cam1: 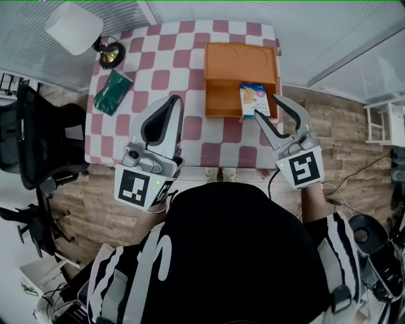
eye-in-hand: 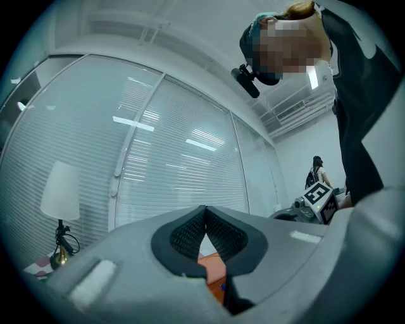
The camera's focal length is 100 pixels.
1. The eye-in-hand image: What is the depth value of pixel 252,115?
I'd estimate 7.4 feet.
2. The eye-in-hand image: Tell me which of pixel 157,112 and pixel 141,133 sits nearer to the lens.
Closer: pixel 141,133
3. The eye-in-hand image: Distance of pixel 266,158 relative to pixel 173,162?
~6.2 feet
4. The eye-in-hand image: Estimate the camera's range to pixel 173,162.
It's roughly 2.0 feet from the lens.
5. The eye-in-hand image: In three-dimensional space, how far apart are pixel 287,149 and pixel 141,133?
That's roughly 11.4 feet.
